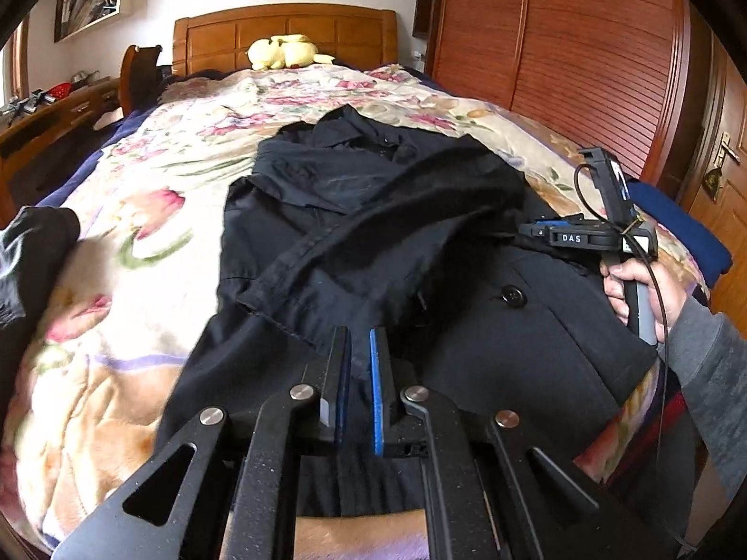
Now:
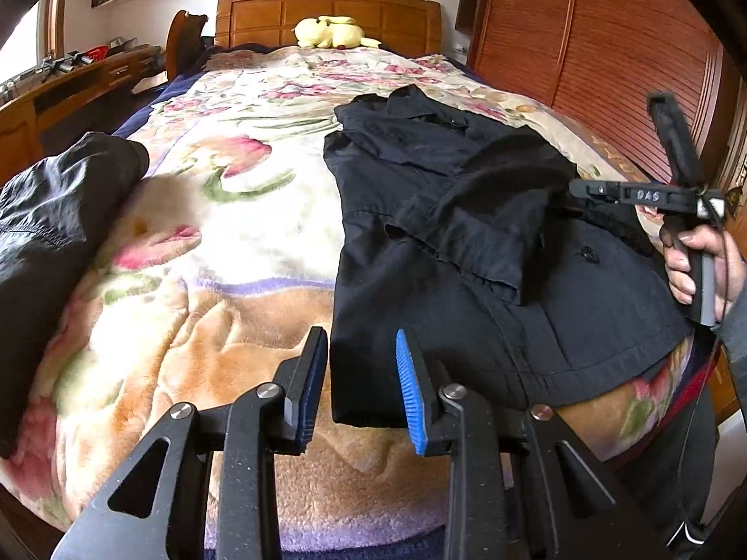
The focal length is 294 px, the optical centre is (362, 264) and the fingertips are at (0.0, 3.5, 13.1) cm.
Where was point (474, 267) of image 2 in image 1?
[325, 342]
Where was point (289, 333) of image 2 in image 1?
[149, 411]
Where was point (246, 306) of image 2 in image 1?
[124, 383]
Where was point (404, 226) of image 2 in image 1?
[249, 302]
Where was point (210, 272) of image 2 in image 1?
[107, 348]
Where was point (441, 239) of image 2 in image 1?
[290, 312]
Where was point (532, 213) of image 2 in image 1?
[419, 261]
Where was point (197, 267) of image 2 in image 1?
[99, 342]
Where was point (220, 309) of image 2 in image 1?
[105, 386]
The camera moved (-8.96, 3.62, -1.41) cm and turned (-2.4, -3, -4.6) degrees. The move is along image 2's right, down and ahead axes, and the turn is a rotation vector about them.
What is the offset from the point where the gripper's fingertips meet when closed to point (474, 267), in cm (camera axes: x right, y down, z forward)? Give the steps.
Same point in image 1: (325, 342)
Lens distortion: small
With the camera's turn undone = (325, 342) rotated by (2.4, 3, 4.6) degrees = (335, 326)
Parallax in x = 335 - 474 = -139 px
Pixels from centre = 335 - 362 = -27 px
Depth = (focal length · move right - pixels from centre · move ahead) / parallax = (294 · (-8.96) - (-27) · (-1.41)) / (-139) = (-2634.24 - 38.07) / (-139) = -2672.31 / (-139) = 19.2 cm
Right of the camera ≈ 7.7 cm
Down from the camera ≈ 0.2 cm
From the fingertips = (right, down, depth) - fingertips = (7.7, 0.2, 19.2) - (0.0, 3.5, 13.1) = (7.7, -3.3, 6.1) cm
Would closing now pinch that exact spot? no
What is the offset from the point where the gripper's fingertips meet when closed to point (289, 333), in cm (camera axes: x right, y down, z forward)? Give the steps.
Same point in image 1: (149, 411)
Lens distortion: too large to triangulate
Depth by eye ≈ 15.1 cm
Right of the camera ≈ -3.9 cm
Down from the camera ≈ 3.7 cm
From the fingertips = (right, down, depth) - fingertips = (-3.9, 3.7, 15.1) - (0.0, 3.5, 13.1) = (-3.9, 0.2, 2.0) cm
Would closing now pinch that exact spot? no
